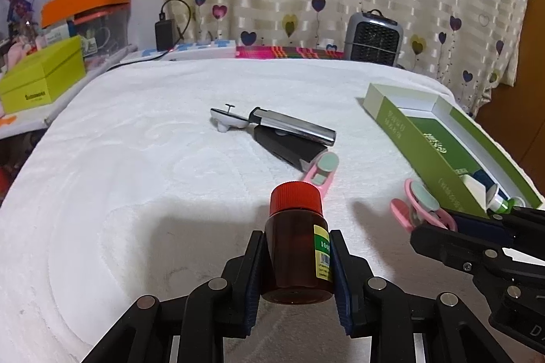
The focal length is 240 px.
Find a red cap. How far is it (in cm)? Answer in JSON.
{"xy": [296, 198], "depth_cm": 11.4}
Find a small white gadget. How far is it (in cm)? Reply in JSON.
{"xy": [228, 118], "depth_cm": 22.1}
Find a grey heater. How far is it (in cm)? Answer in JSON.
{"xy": [374, 40], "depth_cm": 41.8}
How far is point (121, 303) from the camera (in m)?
0.103
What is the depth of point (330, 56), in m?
0.534
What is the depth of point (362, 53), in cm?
43.9
